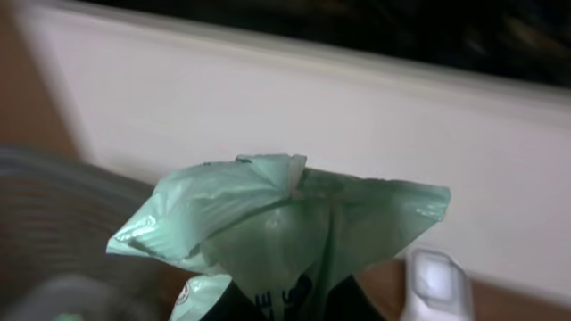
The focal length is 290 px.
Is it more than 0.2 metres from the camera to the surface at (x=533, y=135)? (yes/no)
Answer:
Yes
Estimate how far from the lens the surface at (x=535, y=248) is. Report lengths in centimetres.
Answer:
49.7 centimetres
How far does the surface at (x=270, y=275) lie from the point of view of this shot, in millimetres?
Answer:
75 millimetres
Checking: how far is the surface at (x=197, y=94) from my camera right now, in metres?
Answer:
0.515 metres
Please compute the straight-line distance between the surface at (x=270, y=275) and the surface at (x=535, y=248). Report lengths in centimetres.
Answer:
61.8 centimetres
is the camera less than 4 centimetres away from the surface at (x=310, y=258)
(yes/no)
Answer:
No
